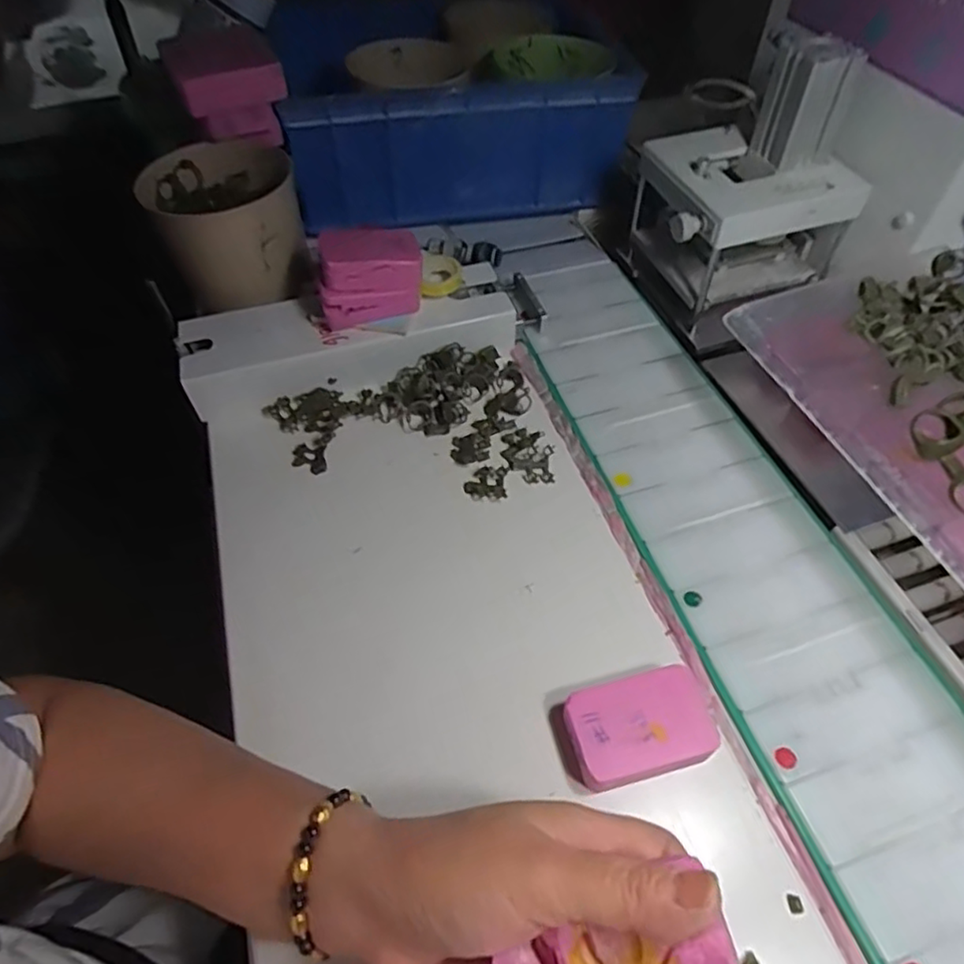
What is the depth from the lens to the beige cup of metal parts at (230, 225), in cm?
51.5
